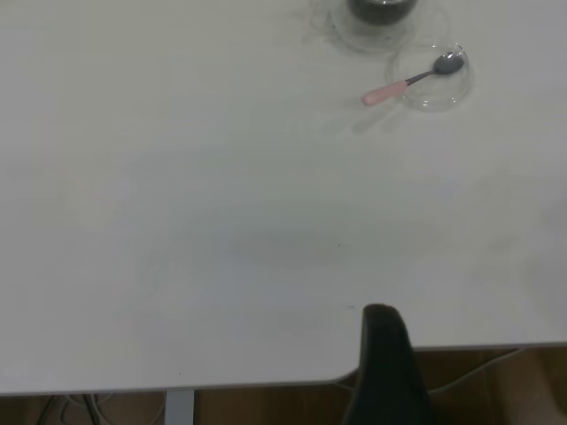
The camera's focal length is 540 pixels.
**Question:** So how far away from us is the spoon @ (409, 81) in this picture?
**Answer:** Somewhere near 569 millimetres.

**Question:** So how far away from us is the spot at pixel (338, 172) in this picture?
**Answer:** Somewhere near 528 millimetres.

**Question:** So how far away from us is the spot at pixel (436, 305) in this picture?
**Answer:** Somewhere near 473 millimetres.

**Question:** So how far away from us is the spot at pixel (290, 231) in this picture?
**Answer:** Somewhere near 503 millimetres.

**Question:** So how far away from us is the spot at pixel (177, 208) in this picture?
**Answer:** Somewhere near 514 millimetres.

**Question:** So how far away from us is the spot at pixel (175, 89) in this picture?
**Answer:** Somewhere near 572 millimetres.

